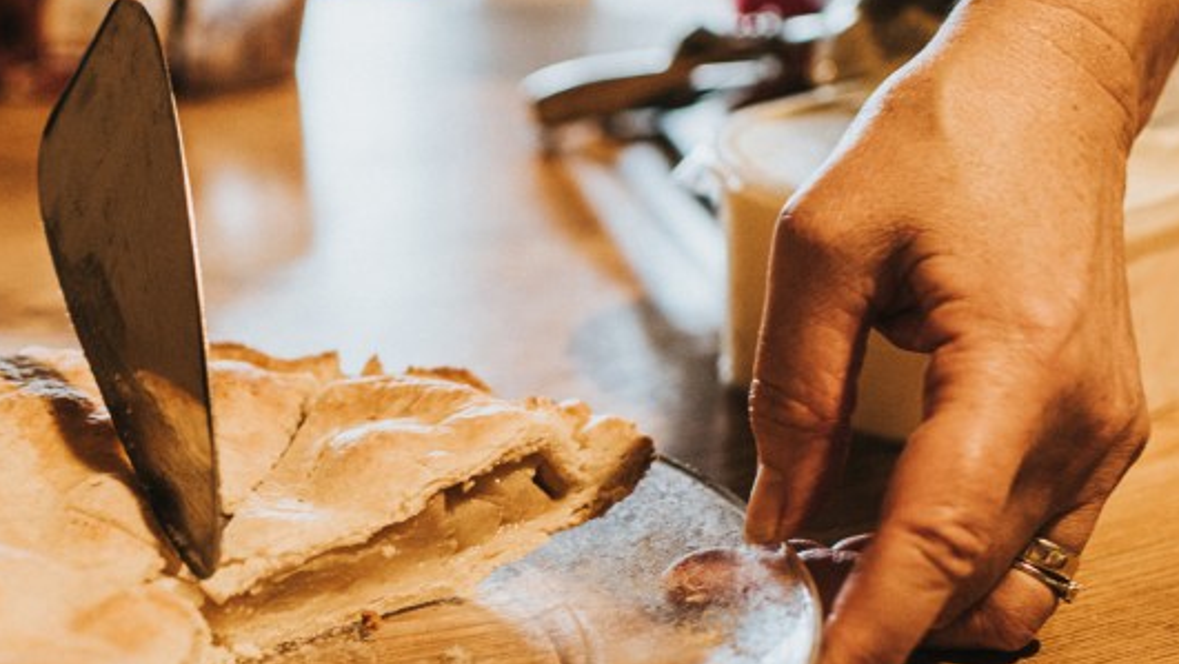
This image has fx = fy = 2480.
the knife @ <136, 269> camera depth:
55 centimetres
